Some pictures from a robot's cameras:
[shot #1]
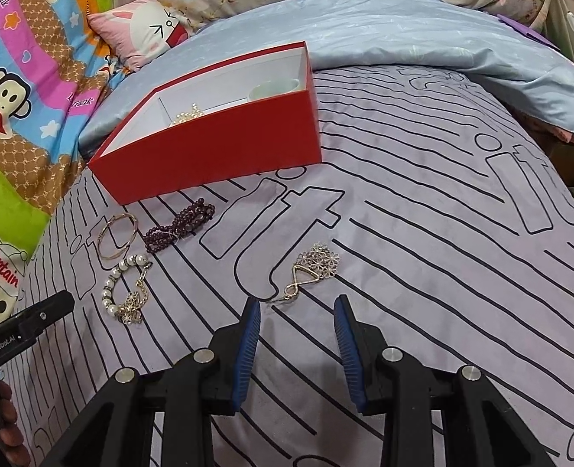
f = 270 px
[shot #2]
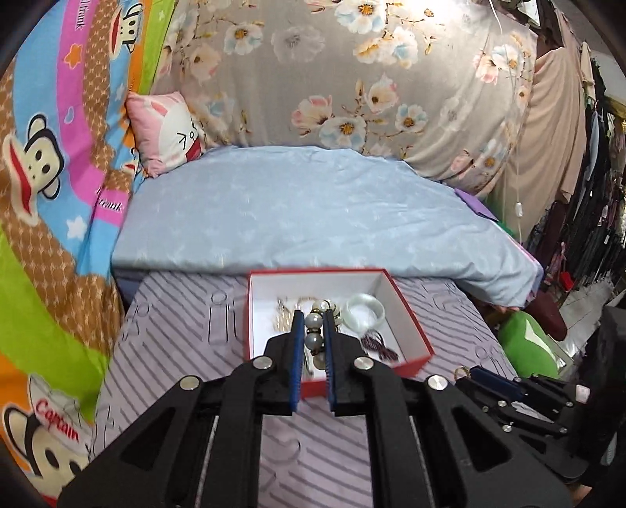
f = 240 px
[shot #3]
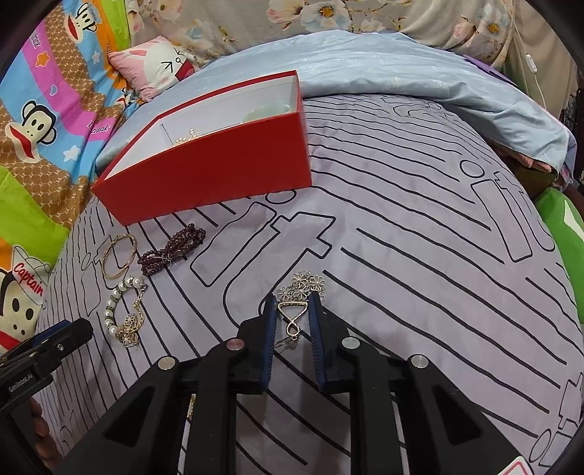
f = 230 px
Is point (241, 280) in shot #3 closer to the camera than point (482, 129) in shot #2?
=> Yes.
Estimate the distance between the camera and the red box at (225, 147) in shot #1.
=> About 20.6 cm.
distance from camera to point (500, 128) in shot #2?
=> About 80.4 cm.
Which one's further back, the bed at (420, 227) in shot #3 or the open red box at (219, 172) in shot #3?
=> The open red box.
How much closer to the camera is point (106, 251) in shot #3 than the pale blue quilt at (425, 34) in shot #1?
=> 13.0 cm.
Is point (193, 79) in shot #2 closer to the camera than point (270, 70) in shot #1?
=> No.
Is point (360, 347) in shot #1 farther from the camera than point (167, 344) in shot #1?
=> No.
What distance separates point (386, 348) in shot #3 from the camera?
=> About 10.3 cm.
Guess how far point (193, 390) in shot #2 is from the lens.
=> About 6.2 cm.
